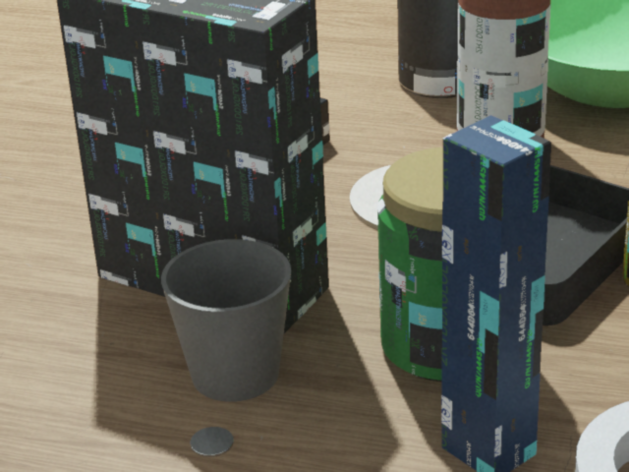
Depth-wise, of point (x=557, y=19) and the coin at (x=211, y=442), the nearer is the coin at (x=211, y=442).
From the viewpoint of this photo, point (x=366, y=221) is 1.037 meters away.
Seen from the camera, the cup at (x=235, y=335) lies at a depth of 0.832 meters.
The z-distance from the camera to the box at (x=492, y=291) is 0.730 meters.
